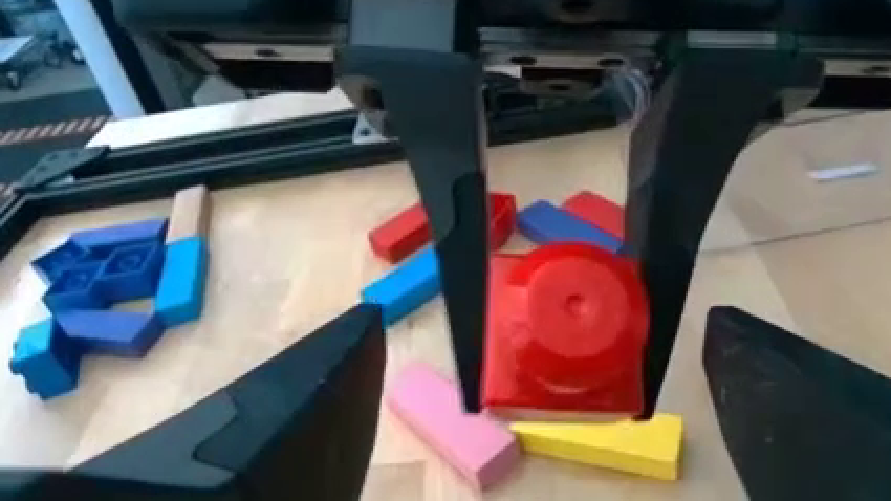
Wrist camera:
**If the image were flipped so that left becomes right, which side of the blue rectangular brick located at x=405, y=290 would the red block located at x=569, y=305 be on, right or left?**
left

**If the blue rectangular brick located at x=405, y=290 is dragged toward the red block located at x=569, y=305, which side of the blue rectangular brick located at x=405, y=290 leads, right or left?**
right

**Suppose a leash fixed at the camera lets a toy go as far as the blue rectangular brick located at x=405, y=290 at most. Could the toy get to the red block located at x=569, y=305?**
yes

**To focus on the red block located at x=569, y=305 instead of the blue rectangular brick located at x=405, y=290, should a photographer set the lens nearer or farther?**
nearer

